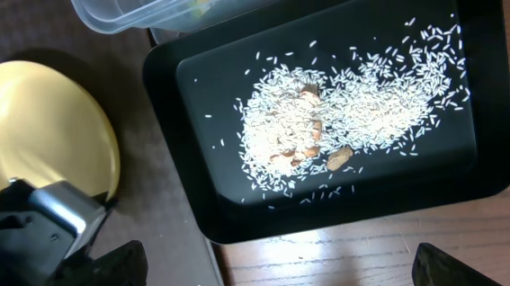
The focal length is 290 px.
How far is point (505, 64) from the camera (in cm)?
20.1
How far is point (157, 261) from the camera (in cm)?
34.5
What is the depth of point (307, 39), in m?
0.25
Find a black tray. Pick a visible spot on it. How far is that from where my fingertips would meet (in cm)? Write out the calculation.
Where the fingertips would meet: at (275, 267), depth ≈ 9.5 cm
Black tray: at (463, 169), depth ≈ 26.0 cm
Ahead = object depth - fingertip depth = 26.0 - 9.5 = 16.5 cm
Right of the fingertips ≈ 16.8 cm
Down from the fingertips ≈ -2.7 cm
Straight-line distance = √(ahead² + right² + down²) = √(16.5² + 16.8² + (-2.7)²) = 23.7 cm
